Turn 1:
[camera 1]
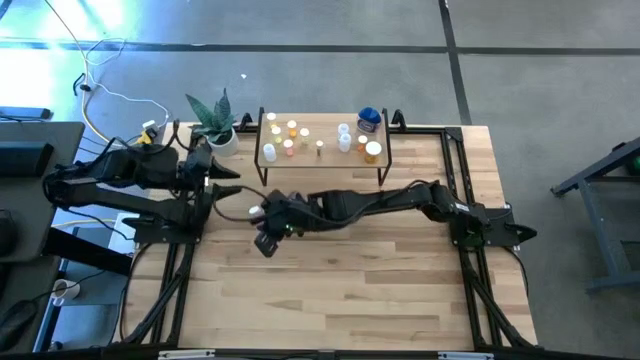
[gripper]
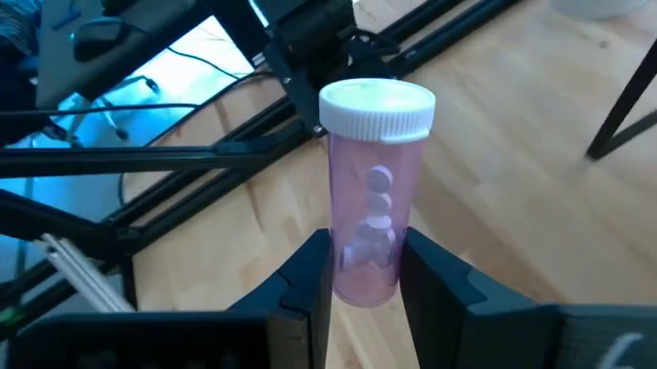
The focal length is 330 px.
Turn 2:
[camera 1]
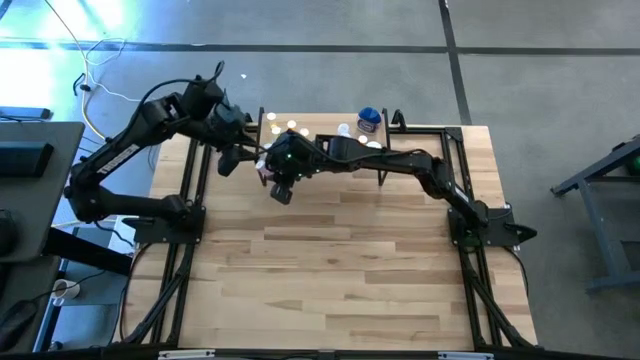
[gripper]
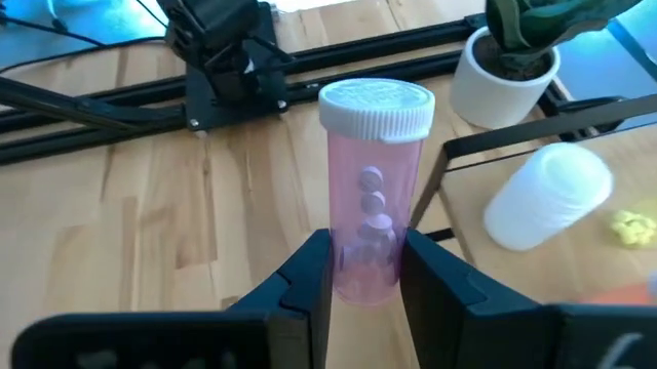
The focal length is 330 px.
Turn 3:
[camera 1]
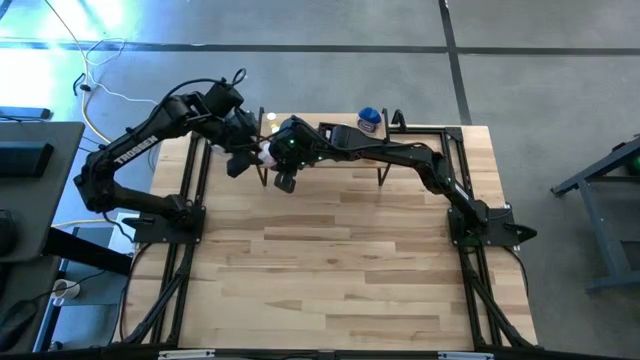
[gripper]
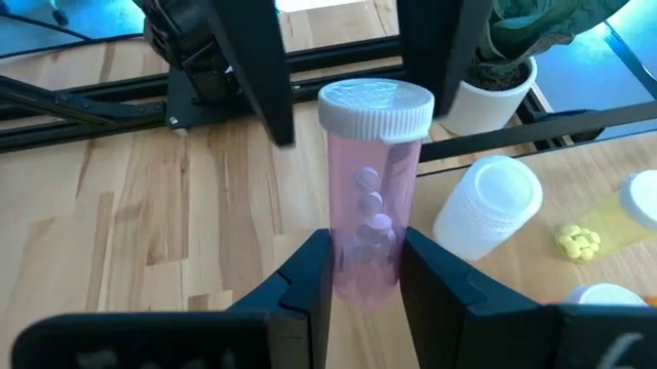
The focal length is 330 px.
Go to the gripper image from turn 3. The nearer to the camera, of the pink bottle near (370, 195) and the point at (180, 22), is the pink bottle near (370, 195).
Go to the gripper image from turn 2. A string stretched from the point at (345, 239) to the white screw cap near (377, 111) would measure 4.0 centimetres.
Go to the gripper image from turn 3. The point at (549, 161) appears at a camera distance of 21.7 centimetres.
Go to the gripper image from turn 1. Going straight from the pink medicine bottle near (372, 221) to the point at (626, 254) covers 29.0 centimetres.
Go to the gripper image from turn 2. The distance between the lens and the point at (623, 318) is 3.5 centimetres.
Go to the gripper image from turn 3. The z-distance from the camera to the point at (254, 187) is 37.9 centimetres.
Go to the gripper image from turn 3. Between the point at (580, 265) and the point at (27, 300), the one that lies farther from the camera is the point at (27, 300).
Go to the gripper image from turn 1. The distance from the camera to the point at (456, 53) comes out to 41.2 centimetres.
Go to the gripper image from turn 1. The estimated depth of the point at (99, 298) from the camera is 38.1 centimetres.
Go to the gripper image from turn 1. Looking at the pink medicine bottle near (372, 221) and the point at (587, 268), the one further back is the point at (587, 268).
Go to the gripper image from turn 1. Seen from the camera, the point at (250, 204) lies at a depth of 41.7 centimetres.
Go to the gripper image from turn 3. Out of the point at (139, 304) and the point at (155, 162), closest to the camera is the point at (139, 304).
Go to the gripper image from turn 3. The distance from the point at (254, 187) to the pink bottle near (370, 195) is 30.8 centimetres.
